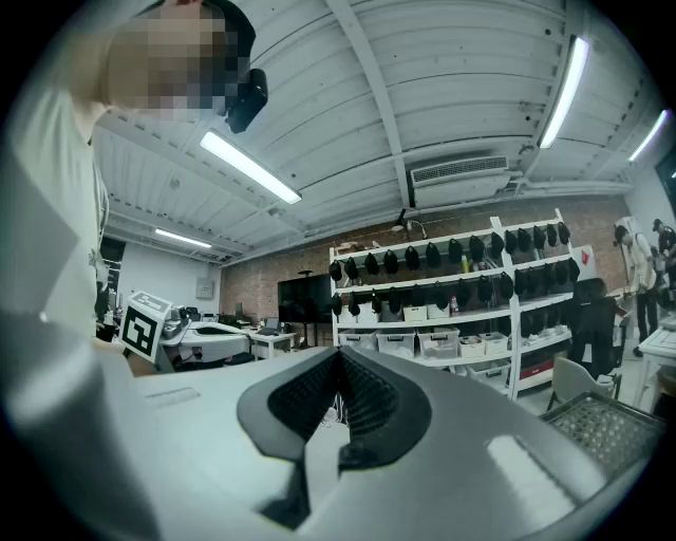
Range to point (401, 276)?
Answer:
2.222 m.
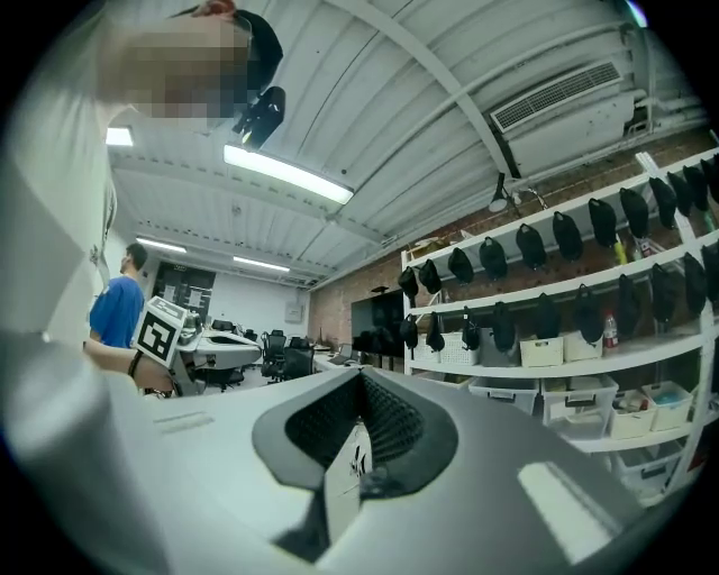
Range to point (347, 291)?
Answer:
3.689 m.
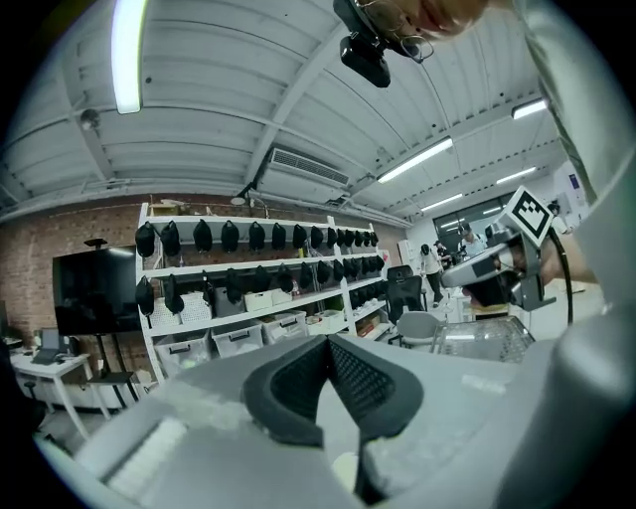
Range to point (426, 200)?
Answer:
3.468 m.
